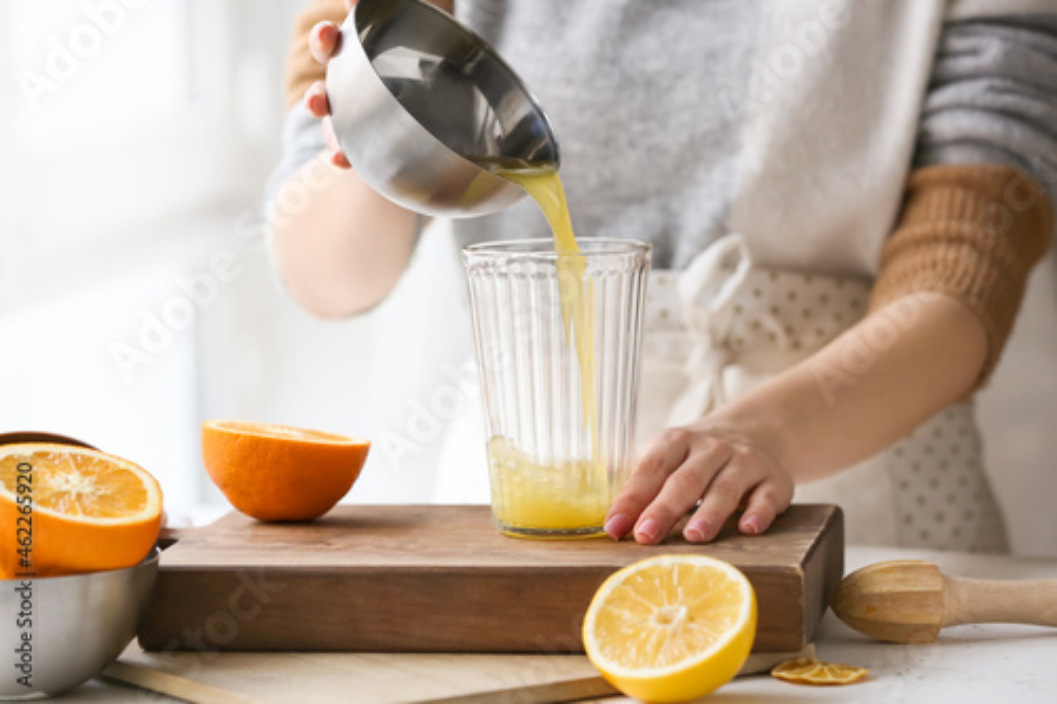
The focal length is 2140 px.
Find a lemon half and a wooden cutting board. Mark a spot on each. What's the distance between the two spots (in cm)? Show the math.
Lemon half: at (671, 626), depth ≈ 84.4 cm
Wooden cutting board: at (451, 582), depth ≈ 89.5 cm
Gap across the image ≈ 8.9 cm
Depth gap = 89.5 − 84.4 = 5.1 cm
Total distance = √(gap across the image² + depth gap²) = √(8.9² + 5.1²) = 10.3 cm
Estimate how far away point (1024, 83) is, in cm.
123.2
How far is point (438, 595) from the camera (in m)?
0.895
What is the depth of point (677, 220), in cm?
131.6
